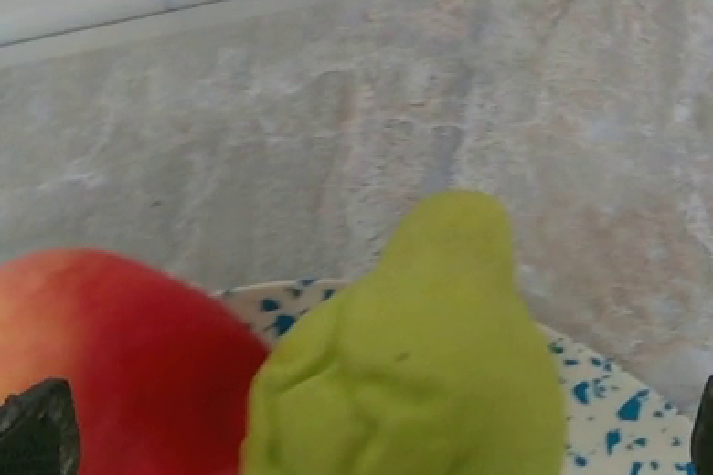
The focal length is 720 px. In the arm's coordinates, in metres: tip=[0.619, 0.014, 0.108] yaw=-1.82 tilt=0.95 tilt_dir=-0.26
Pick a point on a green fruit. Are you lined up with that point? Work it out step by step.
Green fruit: pixel (403, 419)
Going straight down, the gripper lands at: (384, 443)
Error right in the image ≈ 0.003 m
Error up in the image ≈ 0.004 m
Image right, in the arm's axes = (cos(yaw), sin(yaw)) = (cos(-1.82), sin(-1.82)) = (-0.247, -0.969)
Image up, in the arm's axes = (-sin(yaw), cos(yaw)) = (0.969, -0.247)
Move = error right × image right + error up × image up = 0.003 × (-0.247, -0.969) + 0.004 × (0.969, -0.247) = (0.003, -0.004) m
Target = tip + move = (0.619, 0.014) + (0.003, -0.004) = (0.622, 0.010) m
Length of the move = √(0.003² + (-0.004)²) = 0.005 m
Lined up (within 0.02 m)? 0.005 < 0.02, so yes
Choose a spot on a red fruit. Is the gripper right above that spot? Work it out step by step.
Red fruit: pixel (101, 384)
Going straight down, the gripper lands at: (384, 443)
Error right in the image ≈ -0.053 m
Error up in the image ≈ 0.011 m
Image right, in the arm's axes = (cos(yaw), sin(yaw)) = (cos(-1.82), sin(-1.82)) = (-0.247, -0.969)
Image up, in the arm's axes = (-sin(yaw), cos(yaw)) = (0.969, -0.247)
Move = error right × image right + error up × image up = -0.053 × (-0.247, -0.969) + 0.011 × (0.969, -0.247) = (0.024, 0.049) m
Target = tip + move = (0.619, 0.014) + (0.024, 0.049) = (0.643, 0.063) m
Length of the move = √(0.024² + 0.049²) = 0.055 m
Lined up (within 0.02 m)? 0.055 ≥ 0.02, so no
